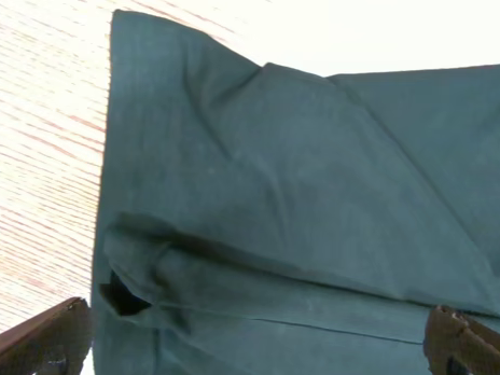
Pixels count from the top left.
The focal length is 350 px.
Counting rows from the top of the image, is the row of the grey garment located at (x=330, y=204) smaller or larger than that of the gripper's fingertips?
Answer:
smaller
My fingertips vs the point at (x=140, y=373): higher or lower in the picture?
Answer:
higher
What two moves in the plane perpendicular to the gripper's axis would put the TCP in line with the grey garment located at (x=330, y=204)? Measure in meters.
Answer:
right 0.050 m, down 0.043 m
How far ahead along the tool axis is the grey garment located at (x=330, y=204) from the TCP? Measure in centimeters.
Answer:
14.9 cm
